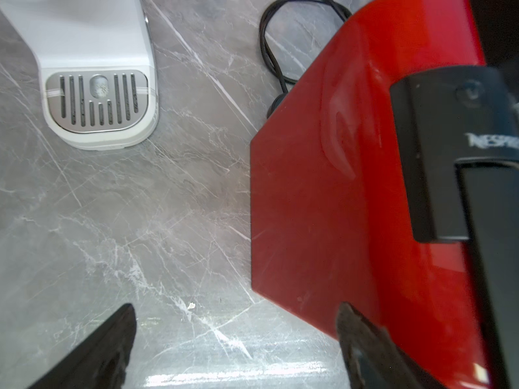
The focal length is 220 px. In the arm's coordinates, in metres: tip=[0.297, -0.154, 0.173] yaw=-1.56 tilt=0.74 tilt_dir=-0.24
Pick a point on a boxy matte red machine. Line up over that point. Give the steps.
Boxy matte red machine: pixel (401, 223)
Going straight down, the gripper lands at: (206, 274)
Error right in the image ≈ 0.066 m
Error up in the image ≈ 0.036 m
Image right, in the arm's axes = (cos(yaw), sin(yaw)) = (cos(-1.56), sin(-1.56)) = (0.011, -1.000)
Image up, in the arm's axes = (-sin(yaw), cos(yaw)) = (1.000, 0.011)
Move = error right × image right + error up × image up = 0.066 × (0.011, -1.000) + 0.036 × (1.000, 0.011) = (0.037, -0.066) m
New position = tip + move = (0.297, -0.154) + (0.037, -0.066) = (0.334, -0.220) m
Distance to move = √(0.037² + (-0.066)²) = 0.076 m
Lined up before moving (within 0.02 m)? 0.076 ≥ 0.02, so no
